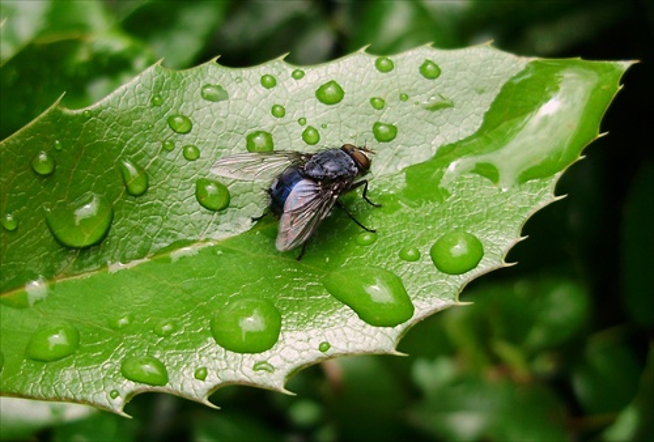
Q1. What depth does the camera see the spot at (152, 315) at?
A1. 3.5 in

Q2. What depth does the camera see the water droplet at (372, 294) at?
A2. 3.4 in

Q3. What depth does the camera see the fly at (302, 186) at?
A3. 3.9 in

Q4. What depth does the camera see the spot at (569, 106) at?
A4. 3.6 in

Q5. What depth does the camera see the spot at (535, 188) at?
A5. 3.6 in

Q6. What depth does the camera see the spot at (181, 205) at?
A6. 3.6 in

